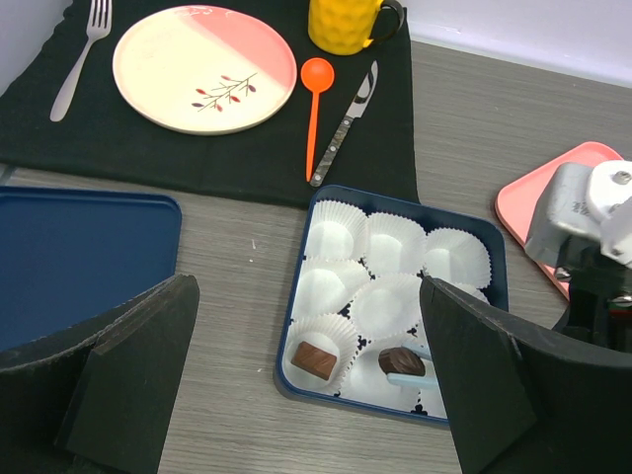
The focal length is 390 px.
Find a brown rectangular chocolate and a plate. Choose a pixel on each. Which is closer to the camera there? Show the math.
Brown rectangular chocolate: pixel (314, 360), depth ≈ 32.1 cm
Plate: pixel (202, 69), depth ≈ 45.3 cm
Depths: 32.1 < 45.3
Closer to the camera: brown rectangular chocolate
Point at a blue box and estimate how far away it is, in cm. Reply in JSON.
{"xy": [431, 217], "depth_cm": 37.6}
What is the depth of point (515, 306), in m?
0.39
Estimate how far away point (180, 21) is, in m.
0.48
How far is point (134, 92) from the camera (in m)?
0.42
